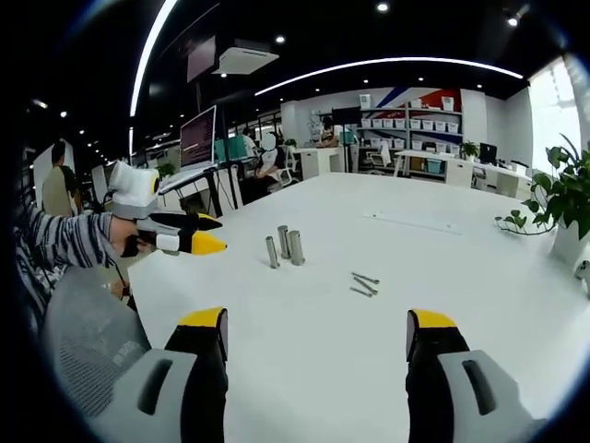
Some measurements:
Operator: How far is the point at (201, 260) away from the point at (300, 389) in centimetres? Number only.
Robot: 35.6
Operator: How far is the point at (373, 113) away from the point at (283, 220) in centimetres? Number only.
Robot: 547.8
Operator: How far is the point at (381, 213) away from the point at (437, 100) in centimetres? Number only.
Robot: 541.8
